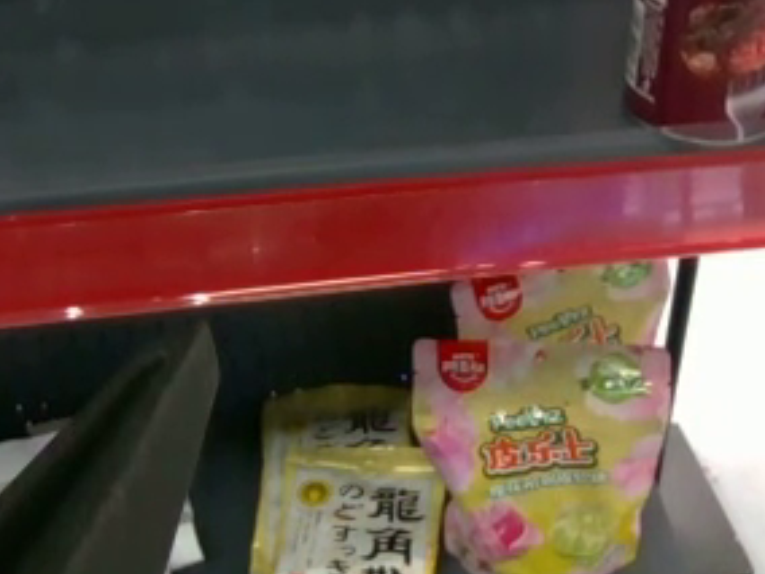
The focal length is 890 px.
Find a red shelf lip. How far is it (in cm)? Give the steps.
Position in the image: (87, 262)
Endpoints: (242, 196), (252, 301)
Size in the image = sqrt((252 - 242)^2 + (301 - 196)^2) = 105 px
Physical size: about 4.0 cm
Depth = focal length * physical size / size in the image = 890 * 4.0 / 105 = 33.9 cm
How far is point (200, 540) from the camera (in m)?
0.73
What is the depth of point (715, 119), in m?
0.35
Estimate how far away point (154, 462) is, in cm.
10.2
